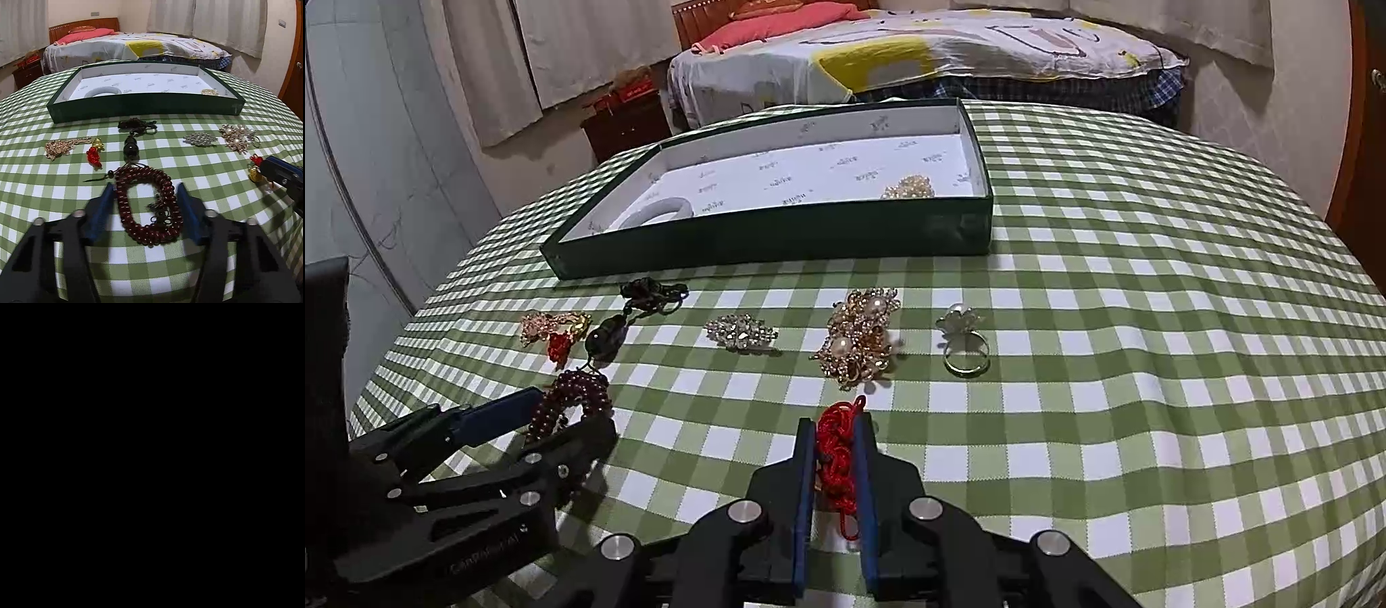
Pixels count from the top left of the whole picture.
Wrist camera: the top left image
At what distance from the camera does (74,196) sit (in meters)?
0.12

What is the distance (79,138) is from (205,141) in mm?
159

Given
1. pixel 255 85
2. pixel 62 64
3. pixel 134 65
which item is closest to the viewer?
pixel 134 65

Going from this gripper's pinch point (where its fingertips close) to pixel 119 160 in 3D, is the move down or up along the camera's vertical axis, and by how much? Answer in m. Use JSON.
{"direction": "up", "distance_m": 0.024}

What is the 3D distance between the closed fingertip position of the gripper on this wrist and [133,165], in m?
0.03

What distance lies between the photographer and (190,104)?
0.20 m

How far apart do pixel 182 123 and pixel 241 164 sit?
9.9 cm

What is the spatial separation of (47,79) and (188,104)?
1.532 feet

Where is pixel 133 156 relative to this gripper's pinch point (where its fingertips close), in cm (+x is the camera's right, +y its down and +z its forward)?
(-1.4, -2.9, 2.1)

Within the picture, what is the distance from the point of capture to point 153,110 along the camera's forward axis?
203 millimetres

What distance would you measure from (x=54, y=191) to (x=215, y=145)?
19.4 cm

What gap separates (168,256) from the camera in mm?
88

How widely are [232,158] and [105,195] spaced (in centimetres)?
15.0

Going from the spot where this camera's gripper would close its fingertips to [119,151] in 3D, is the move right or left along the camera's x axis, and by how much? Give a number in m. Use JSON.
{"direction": "left", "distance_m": 0.030}

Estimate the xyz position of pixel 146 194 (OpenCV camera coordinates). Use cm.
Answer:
(-0.4, 3.8, 12.4)

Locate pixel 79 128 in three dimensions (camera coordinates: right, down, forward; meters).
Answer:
(-0.099, -0.031, 0.179)

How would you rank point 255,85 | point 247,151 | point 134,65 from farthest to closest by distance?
point 255,85 → point 134,65 → point 247,151

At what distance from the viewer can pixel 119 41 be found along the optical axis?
0.50m

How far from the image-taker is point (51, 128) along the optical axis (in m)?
0.18

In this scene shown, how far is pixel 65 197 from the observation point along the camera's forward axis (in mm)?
113

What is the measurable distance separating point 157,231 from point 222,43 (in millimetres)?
1807

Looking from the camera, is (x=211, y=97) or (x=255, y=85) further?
(x=255, y=85)

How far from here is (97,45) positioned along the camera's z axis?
0.57 m

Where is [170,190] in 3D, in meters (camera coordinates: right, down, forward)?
(0.016, 0.032, 0.116)

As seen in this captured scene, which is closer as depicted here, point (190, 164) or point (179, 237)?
point (179, 237)

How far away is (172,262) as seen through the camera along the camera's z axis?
0.278 ft

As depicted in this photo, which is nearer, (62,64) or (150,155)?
(150,155)
